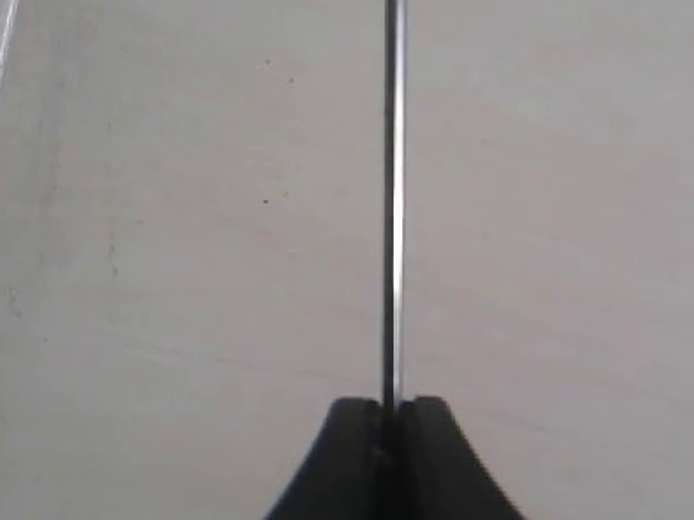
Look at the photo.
What is the distance between the surface at (506,292) and the surface at (677,513), measured point to point? Roughly is fine. Answer in a sentence.
Going straight from the surface at (506,292) to the surface at (677,513) covers 8 centimetres.
Judge whether the surface at (677,513) lies more than 60 centimetres away from the camera. (Y/N)
N
please estimate depth for the surface at (420,459)
Roughly is fine. Answer in a sentence.
The scene depth at the surface at (420,459) is 10 centimetres.
Where along the depth axis is the surface at (506,292), counting from the camera? Roughly is fine. Answer in a sentence.
From the viewpoint of this photo, the surface at (506,292) is 24 centimetres away.
distance camera the surface at (615,401)
Roughly is fine. Answer in a sentence.
The surface at (615,401) is at a depth of 24 centimetres.
